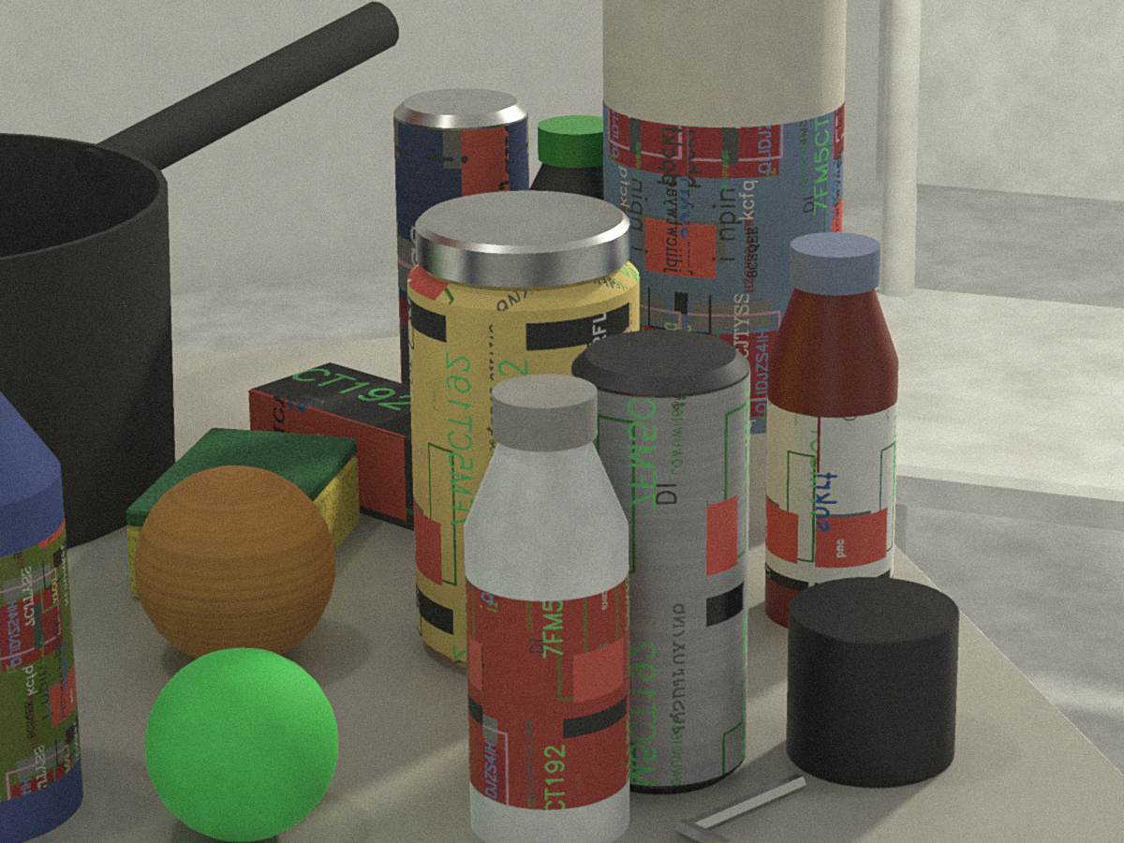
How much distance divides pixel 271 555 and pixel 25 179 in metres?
0.317

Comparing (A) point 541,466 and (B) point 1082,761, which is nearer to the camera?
(A) point 541,466

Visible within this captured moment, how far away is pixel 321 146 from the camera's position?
4136mm

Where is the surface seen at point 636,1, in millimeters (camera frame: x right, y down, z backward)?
(26, -148, -1086)

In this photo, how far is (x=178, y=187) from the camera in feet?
13.351

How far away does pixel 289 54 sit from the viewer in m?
1.301

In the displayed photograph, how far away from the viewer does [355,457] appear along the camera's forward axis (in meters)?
1.145

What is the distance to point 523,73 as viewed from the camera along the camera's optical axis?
422.7 centimetres

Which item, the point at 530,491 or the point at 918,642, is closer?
the point at 530,491

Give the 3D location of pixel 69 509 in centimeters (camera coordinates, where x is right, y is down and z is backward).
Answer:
(-18.0, 3.2, -113.0)

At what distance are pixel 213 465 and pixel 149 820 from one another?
0.712 feet

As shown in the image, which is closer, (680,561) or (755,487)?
(680,561)

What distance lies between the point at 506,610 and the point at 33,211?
449 millimetres

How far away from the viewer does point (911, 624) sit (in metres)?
0.939

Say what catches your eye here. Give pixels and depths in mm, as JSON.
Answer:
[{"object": "bottle", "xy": [830, 423], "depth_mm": 1027}, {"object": "hex key", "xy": [736, 810], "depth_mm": 922}]

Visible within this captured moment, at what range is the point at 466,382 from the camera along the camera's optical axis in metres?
0.987

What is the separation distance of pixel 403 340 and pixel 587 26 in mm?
3051

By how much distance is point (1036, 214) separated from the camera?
4.437 meters
